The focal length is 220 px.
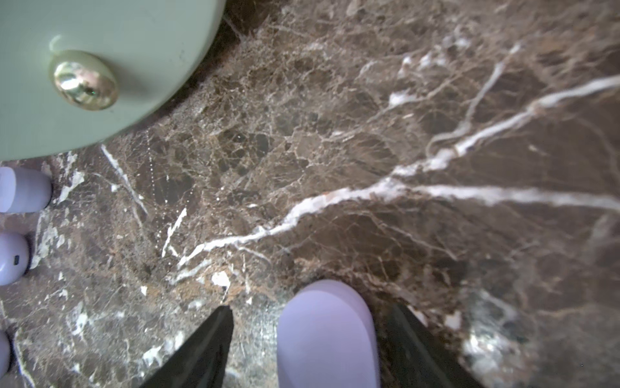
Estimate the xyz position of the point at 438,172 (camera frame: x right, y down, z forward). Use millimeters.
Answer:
(58, -9, 96)

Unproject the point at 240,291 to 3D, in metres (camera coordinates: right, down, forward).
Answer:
(-0.039, 0.054, 0.129)

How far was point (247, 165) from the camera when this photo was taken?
0.133m

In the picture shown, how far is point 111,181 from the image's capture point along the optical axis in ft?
0.597

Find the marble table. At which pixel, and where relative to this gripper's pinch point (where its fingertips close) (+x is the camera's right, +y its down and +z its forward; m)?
[436, 168], offset (0.057, -0.061, 0.001)

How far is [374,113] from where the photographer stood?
10.7 centimetres

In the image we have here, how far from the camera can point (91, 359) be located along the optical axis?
17.6 centimetres

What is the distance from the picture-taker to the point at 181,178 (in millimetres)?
152

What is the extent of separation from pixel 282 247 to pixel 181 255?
77mm

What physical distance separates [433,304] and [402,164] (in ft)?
0.192

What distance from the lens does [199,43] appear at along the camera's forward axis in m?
0.115

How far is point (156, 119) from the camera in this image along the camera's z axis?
0.546ft

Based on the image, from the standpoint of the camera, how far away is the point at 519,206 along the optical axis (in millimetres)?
85

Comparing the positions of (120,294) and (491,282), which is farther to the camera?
(120,294)

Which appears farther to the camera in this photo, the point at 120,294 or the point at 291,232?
the point at 120,294

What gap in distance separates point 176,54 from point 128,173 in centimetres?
10.9

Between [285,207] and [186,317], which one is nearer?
[285,207]

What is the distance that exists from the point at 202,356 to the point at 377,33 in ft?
0.500
